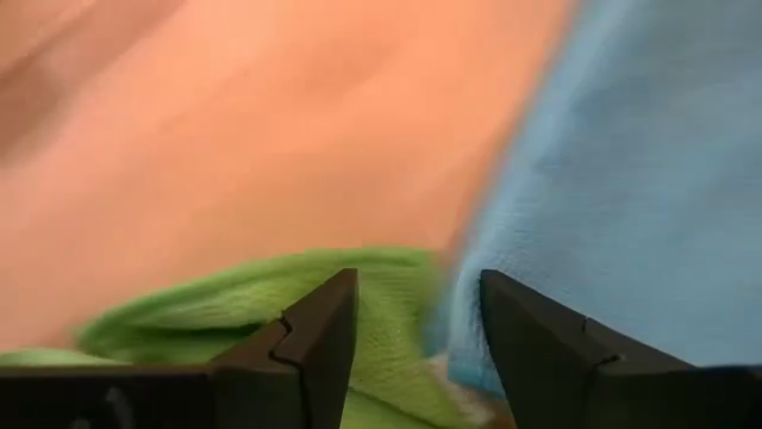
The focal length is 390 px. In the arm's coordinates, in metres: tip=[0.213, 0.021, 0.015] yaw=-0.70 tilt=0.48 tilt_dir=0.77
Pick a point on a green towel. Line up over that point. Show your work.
Green towel: at (186, 322)
Spot straight below the gripper: (413, 283)
Gap right in the picture ≈ -0.071 m
Gap up in the picture ≈ -0.012 m
Picture right, in the arm's axes = (cos(yaw), sin(yaw)) = (cos(-0.70), sin(-0.70)) = (0.765, -0.644)
Picture up, in the arm's axes = (-sin(yaw), cos(yaw)) = (0.644, 0.765)
Move = gap right × picture right + gap up × picture up = -0.071 × (0.765, -0.644) + (-0.012) × (0.644, 0.765) = (-0.062, 0.037) m
Goal = tip + move = (0.213, 0.021) + (-0.062, 0.037) = (0.151, 0.058) m
Distance to move = √((-0.062)² + 0.037²) = 0.072 m
Lined up before moving (within 0.02 m)? 0.072 ≥ 0.02, so no
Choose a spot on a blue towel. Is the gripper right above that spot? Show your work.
Blue towel: at (620, 219)
Spot straight below the gripper: (413, 283)
Gap right in the picture ≈ 0.071 m
Gap up in the picture ≈ 0.020 m
Picture right, in the arm's axes = (cos(yaw), sin(yaw)) = (cos(-0.70), sin(-0.70)) = (0.765, -0.644)
Picture up, in the arm's axes = (-sin(yaw), cos(yaw)) = (0.644, 0.765)
Move = gap right × picture right + gap up × picture up = 0.071 × (0.765, -0.644) + 0.020 × (0.644, 0.765) = (0.067, -0.030) m
Goal = tip + move = (0.213, 0.021) + (0.067, -0.030) = (0.280, -0.009) m
Distance to move = √(0.067² + (-0.030)²) = 0.073 m
Lined up (within 0.02 m)? 0.073 ≥ 0.02, so no
